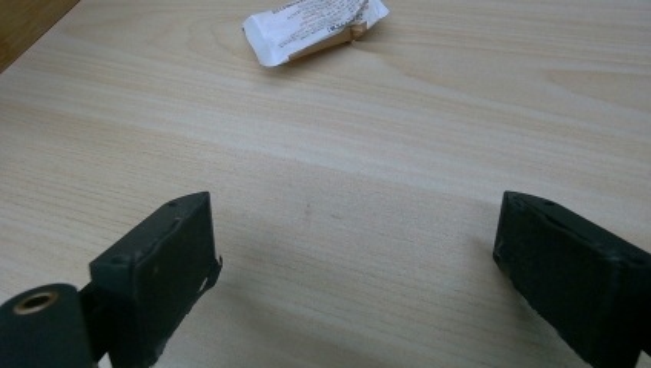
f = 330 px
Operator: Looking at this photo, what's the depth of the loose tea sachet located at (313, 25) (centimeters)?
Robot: 15.2 centimeters
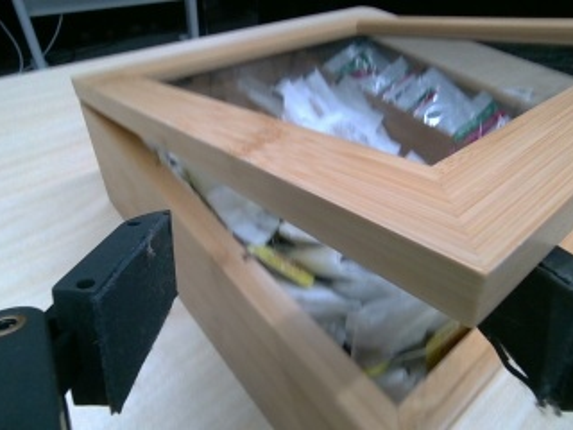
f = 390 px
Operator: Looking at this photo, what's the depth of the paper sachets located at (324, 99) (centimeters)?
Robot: 26.5 centimeters
